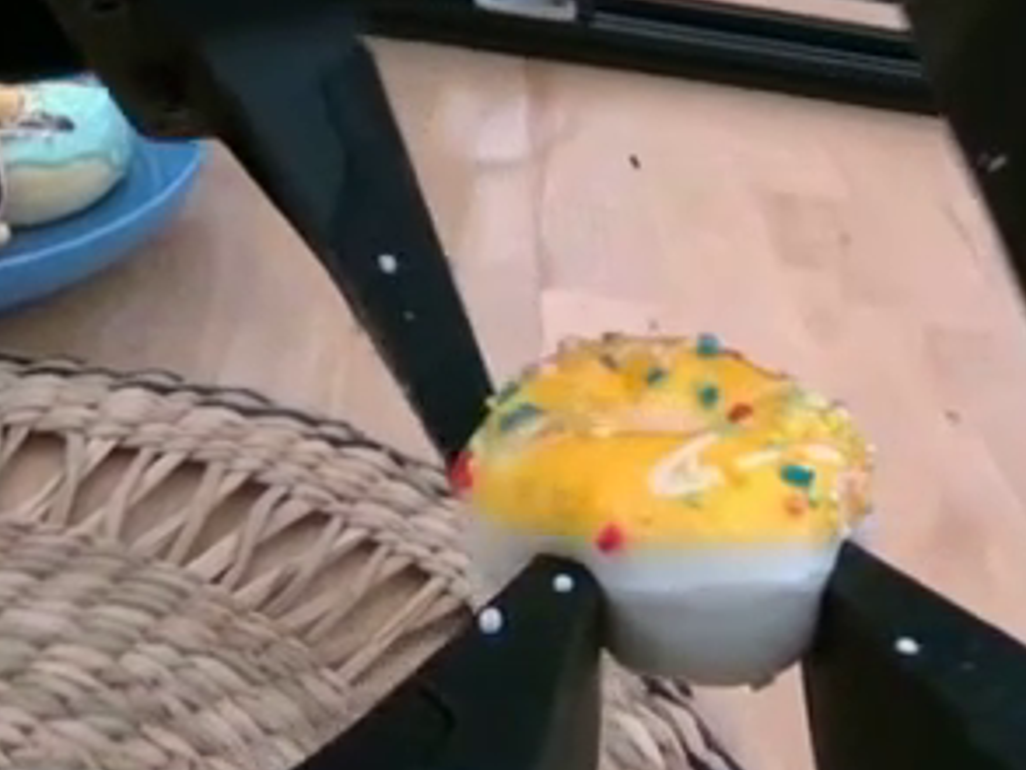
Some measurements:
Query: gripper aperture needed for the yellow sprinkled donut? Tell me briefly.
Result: Around 4 cm across.
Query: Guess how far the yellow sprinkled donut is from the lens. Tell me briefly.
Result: Estimated at 10 cm.
